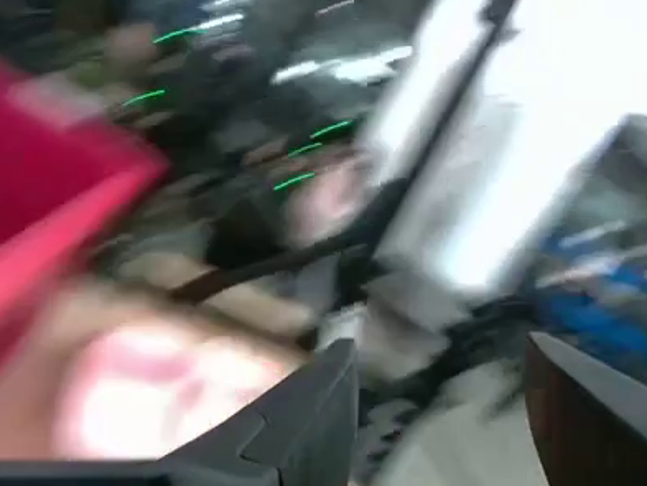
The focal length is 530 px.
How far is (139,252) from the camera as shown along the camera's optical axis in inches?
33.59

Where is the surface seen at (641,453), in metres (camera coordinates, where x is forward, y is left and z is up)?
(0.059, -0.038, -0.026)

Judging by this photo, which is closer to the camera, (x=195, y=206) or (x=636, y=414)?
(x=636, y=414)

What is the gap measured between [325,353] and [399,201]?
29.13 inches

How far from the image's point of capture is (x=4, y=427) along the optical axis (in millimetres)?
459

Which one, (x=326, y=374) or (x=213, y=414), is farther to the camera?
(x=213, y=414)

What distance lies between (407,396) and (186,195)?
51.2 cm

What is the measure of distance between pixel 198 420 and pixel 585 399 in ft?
1.81

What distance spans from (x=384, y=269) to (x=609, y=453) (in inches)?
31.76

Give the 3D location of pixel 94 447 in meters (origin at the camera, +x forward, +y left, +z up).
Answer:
(0.481, 0.196, -0.177)

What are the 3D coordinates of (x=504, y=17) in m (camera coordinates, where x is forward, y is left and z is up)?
(0.782, -0.272, 0.338)

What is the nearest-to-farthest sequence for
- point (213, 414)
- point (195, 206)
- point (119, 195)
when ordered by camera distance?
point (119, 195), point (213, 414), point (195, 206)

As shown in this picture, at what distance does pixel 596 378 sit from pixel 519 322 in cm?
88.4

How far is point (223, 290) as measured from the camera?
0.86 m

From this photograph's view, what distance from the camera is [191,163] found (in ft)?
2.37

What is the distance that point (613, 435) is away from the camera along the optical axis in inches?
2.56

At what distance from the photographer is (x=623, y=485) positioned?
0.06 m

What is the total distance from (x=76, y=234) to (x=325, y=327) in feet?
1.84

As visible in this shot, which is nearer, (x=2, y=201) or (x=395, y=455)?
(x=2, y=201)

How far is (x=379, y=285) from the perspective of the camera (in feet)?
2.91

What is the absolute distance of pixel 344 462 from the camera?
0.09 meters

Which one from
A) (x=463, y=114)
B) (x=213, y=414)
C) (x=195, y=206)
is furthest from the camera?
(x=463, y=114)

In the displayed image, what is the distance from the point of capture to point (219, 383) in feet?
2.06
